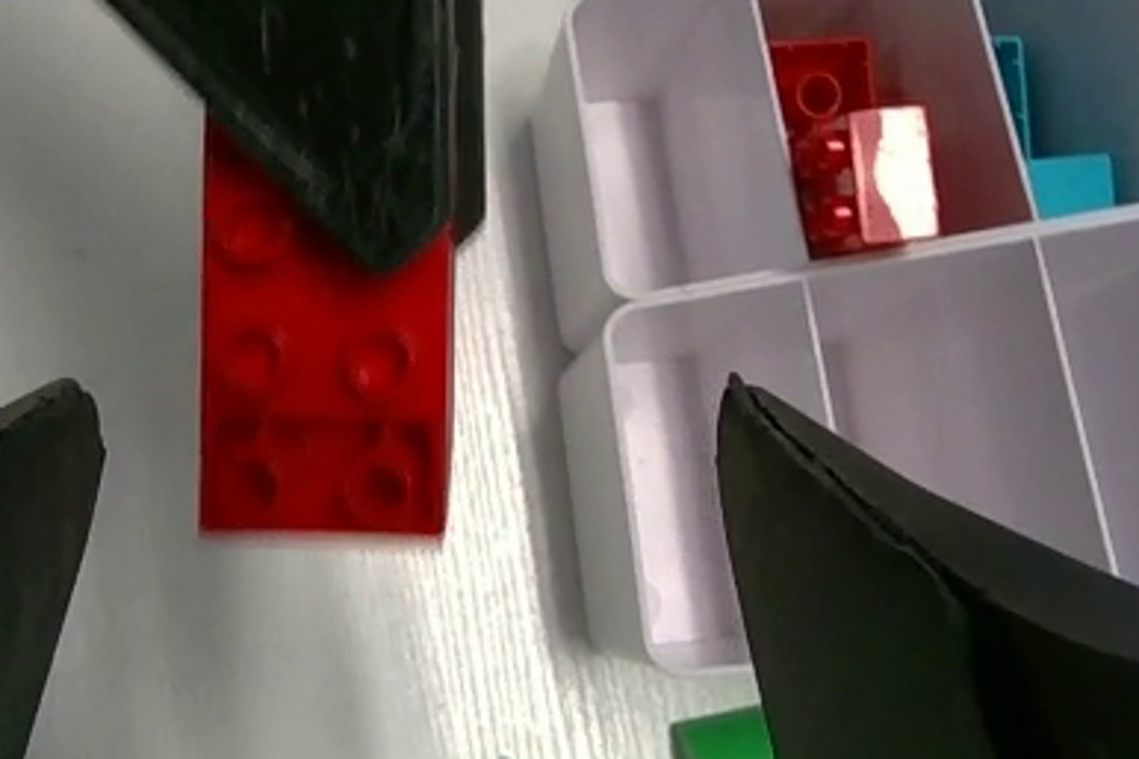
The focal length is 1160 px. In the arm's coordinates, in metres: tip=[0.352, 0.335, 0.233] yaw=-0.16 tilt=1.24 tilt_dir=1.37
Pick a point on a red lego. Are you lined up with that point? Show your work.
Red lego: pixel (326, 355)
Going straight down, the gripper lands at: (406, 411)
Error right in the picture ≈ -0.011 m
Error up in the picture ≈ 0.005 m
Picture right, in the arm's axes = (cos(yaw), sin(yaw)) = (cos(-0.16), sin(-0.16)) = (0.987, -0.159)
Picture up, in the arm's axes = (-sin(yaw), cos(yaw)) = (0.159, 0.987)
Move = error right × picture right + error up × picture up = -0.011 × (0.987, -0.159) + 0.005 × (0.159, 0.987) = (-0.010, 0.007) m
New position = tip + move = (0.352, 0.335) + (-0.010, 0.007) = (0.342, 0.342) m
Distance to move = √((-0.010)² + 0.007²) = 0.012 m
Lined up (within 0.02 m)? 0.012 < 0.02, so yes
